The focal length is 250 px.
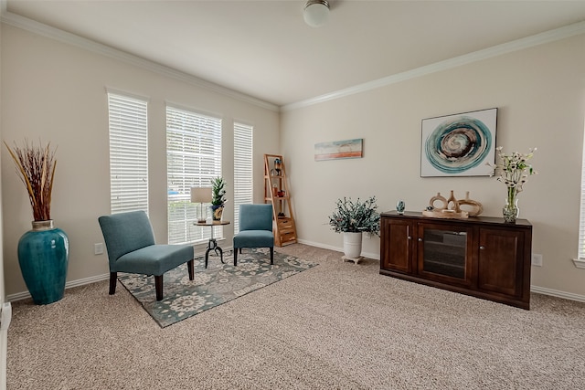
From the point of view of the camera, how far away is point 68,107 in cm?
284

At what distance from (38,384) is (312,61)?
384 cm

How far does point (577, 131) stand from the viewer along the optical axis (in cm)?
261

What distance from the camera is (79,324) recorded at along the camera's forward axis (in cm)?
214

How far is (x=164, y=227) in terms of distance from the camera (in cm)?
367

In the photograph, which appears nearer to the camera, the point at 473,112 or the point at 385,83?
the point at 473,112

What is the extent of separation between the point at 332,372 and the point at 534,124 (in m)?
3.31

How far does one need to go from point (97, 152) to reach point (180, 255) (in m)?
1.63

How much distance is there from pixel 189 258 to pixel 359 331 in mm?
1992

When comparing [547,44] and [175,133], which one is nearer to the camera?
[547,44]

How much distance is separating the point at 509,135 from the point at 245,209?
3641mm

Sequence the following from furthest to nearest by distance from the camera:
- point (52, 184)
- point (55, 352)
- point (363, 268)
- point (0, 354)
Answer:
point (363, 268) > point (52, 184) > point (55, 352) > point (0, 354)

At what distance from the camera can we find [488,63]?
3.06 m

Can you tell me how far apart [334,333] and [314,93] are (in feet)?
12.6

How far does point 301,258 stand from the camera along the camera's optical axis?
4031mm

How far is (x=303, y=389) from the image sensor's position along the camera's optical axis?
58.4 inches

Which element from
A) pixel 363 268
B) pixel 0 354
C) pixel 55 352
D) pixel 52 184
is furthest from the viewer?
pixel 363 268

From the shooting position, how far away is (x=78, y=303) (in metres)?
2.49

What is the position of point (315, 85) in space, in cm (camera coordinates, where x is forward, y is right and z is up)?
(414, 38, 179)

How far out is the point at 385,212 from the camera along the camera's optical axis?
3680mm

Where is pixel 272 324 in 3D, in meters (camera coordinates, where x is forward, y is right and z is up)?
(2.17, -0.17, -1.11)

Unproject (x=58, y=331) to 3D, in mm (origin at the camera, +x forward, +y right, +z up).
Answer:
(2043, -1879, -1096)
